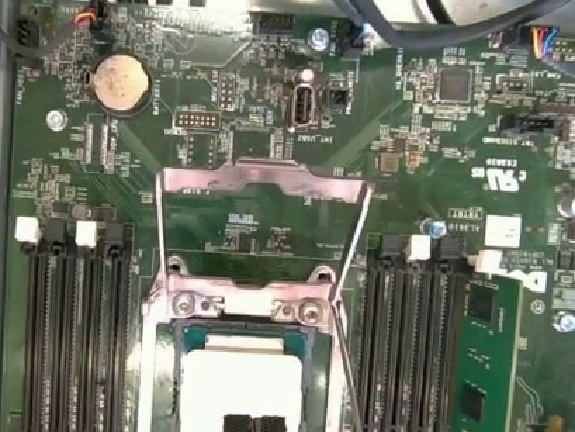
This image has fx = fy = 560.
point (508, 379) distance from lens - 18.5 centimeters.
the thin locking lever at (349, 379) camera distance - 20.9 centimeters.
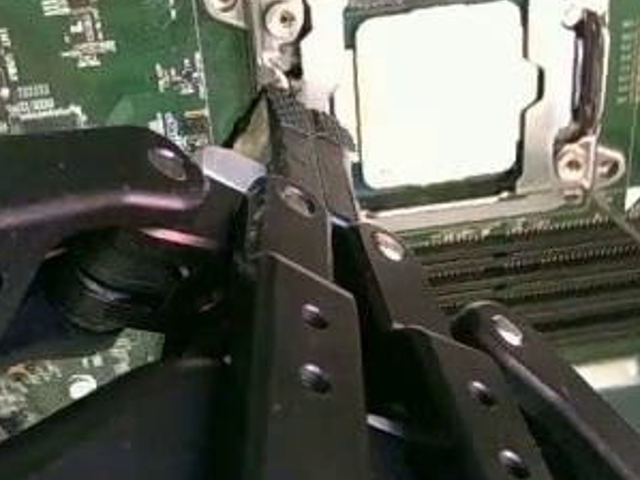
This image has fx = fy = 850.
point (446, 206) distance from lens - 22.2 centimeters.
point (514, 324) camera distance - 12.5 centimeters.
